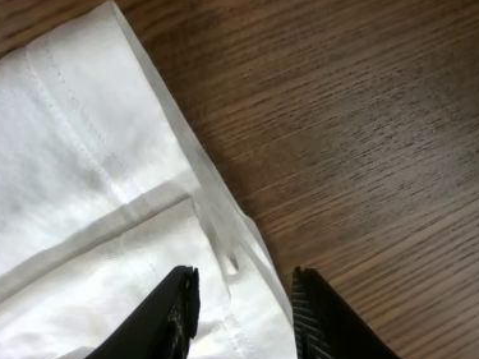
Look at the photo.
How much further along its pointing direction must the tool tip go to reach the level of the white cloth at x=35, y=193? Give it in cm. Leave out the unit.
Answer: 3.9
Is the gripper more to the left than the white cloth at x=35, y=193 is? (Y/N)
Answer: N
